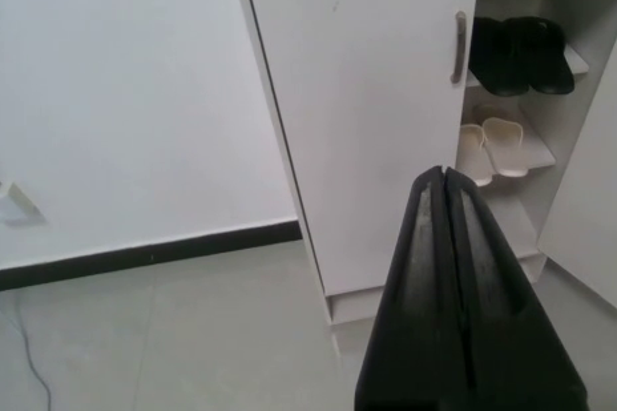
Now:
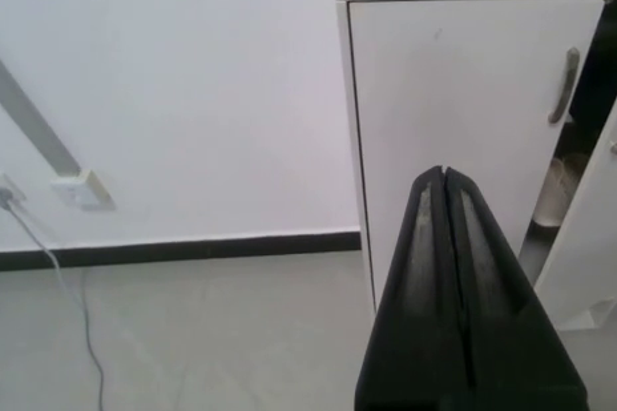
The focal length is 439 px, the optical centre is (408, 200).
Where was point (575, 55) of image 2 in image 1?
[462, 18]
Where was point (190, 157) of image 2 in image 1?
[120, 160]
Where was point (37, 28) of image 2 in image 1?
out of view
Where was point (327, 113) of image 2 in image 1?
[255, 103]
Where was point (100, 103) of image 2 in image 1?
[14, 110]
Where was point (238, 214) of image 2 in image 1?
[178, 215]
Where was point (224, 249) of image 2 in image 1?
[167, 252]
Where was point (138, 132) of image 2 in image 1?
[61, 138]
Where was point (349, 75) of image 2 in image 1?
[258, 51]
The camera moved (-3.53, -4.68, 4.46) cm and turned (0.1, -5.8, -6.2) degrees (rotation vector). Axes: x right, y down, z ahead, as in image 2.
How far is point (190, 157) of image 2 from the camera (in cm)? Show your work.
In image 1: (120, 160)
Lens distortion: small
Corrected for the turn = (120, 160) rotated by (-0.1, 5.8, 6.2) degrees = (185, 136)
Parallax in y = 136 − 157 = -21 px
Pixels from centre = 136 − 200 = -64 px
Depth = (focal length × move down − pixels from centre × move ahead) / parallax = (439 × (-4.68) − (-64) × 4.46) / (-21) = (-2054.52 − (-285.44)) / (-21) = -1769.08 / (-21) = 84.2 cm
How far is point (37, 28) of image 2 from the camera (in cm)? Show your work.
In image 1: out of view, so can't triangulate
Depth ≈ 63.6 cm
